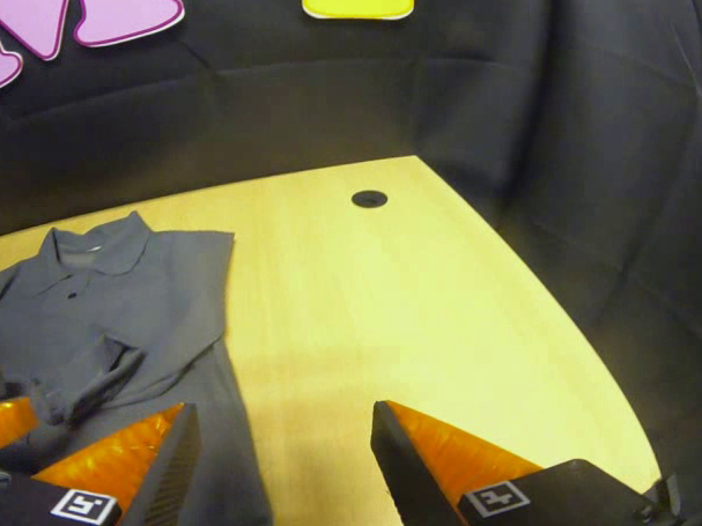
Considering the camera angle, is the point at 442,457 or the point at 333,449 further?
the point at 333,449

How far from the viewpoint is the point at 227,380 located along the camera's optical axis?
0.279 m

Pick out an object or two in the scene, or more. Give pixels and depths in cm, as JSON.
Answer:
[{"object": "table", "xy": [456, 313], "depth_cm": 35.5}]

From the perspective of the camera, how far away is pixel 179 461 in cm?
9.9

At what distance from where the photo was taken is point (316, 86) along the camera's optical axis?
495 mm

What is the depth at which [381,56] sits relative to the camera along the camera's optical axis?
1.567 ft

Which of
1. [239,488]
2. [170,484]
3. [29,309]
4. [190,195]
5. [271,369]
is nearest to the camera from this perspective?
[170,484]

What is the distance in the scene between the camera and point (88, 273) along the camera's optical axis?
0.436 m

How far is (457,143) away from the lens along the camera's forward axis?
63.9cm

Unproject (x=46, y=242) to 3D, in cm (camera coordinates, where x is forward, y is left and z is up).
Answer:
(46.2, 49.8, 3.7)

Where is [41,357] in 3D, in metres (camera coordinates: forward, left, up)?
(0.294, 0.338, -0.128)

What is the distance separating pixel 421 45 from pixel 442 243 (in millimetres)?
347

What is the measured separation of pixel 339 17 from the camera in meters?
0.405

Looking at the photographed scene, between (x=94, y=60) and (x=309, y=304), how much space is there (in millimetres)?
458

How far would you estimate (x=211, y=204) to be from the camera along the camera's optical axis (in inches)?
21.76

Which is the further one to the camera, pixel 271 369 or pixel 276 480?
pixel 271 369

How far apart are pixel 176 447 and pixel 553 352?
1.062 ft

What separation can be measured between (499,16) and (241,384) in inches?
27.19
